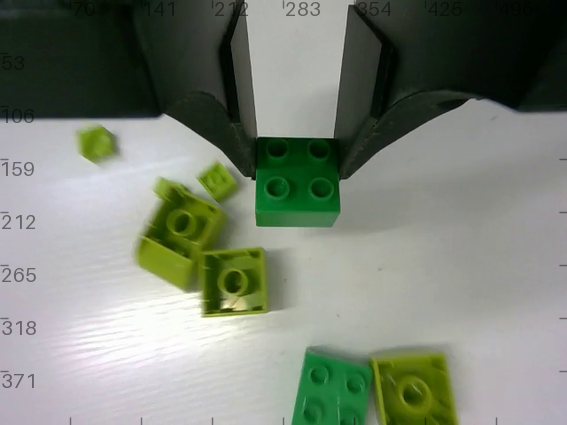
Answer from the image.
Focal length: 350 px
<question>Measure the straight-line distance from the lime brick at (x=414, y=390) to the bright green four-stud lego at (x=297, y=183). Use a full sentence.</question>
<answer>As the crow flies, the lime brick at (x=414, y=390) to the bright green four-stud lego at (x=297, y=183) is 10.9 cm.</answer>
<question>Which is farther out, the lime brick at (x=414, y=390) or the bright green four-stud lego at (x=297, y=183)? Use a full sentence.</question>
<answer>Out of the lime brick at (x=414, y=390) and the bright green four-stud lego at (x=297, y=183), the one further from the camera is the lime brick.</answer>
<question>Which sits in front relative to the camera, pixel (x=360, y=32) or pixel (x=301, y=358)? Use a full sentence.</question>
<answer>Of pixel (x=301, y=358) and pixel (x=360, y=32), the one nearer the lens is pixel (x=360, y=32).</answer>
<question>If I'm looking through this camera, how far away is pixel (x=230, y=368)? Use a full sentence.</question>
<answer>Looking through the camera, pixel (x=230, y=368) is about 18.1 cm away.</answer>
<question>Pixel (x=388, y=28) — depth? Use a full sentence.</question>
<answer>The camera sees pixel (x=388, y=28) at a depth of 7.2 cm.</answer>
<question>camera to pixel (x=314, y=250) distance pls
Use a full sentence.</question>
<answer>The distance from the camera to pixel (x=314, y=250) is 19.1 cm.</answer>
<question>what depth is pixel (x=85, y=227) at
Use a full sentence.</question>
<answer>The range from the camera to pixel (x=85, y=227) is 20.7 cm.</answer>
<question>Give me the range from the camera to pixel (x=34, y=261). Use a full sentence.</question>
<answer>From where the picture was taken, pixel (x=34, y=261) is about 20.5 cm away.</answer>
